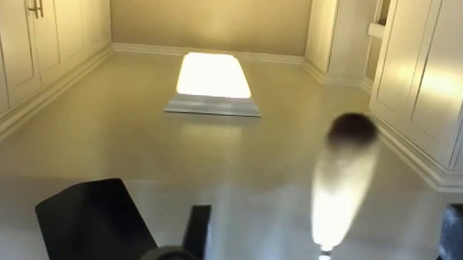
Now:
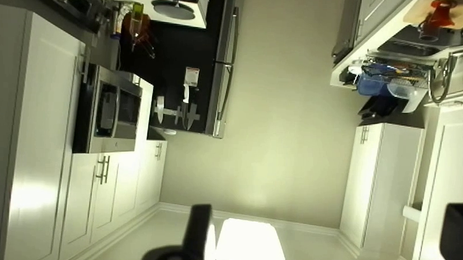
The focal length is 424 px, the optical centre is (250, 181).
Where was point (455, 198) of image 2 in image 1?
[421, 3]
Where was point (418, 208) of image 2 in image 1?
[383, 23]
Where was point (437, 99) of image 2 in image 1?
out of view
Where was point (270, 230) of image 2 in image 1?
[233, 62]
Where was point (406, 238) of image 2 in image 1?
[370, 58]
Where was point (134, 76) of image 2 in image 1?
out of view
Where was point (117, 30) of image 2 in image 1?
out of view
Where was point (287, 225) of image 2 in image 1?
[250, 55]
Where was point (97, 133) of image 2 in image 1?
out of view
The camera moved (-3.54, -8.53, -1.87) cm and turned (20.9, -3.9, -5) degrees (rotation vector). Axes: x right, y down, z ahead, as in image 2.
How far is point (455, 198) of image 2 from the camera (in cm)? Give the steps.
In image 1: (421, 3)
Lens distortion: small
Without the rotation = (421, 3) rotated by (-20.9, 3.9, 5) degrees = (449, 180)
Shift in y = 180 - 198 = -18 px
Pixels from centre = 180 - 181 = -1 px
Depth = (focal length · move down - pixels from centre · move ahead) / shift = (424 · (-8.53) - (-1) · (-1.87)) / (-18) = (-3616.72 - 1.87) / (-18) = -3618.59 / (-18) = 201.0 cm
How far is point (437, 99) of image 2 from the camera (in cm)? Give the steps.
In image 1: out of view, so can't triangulate
Estimated depth ≈ 304.5 cm
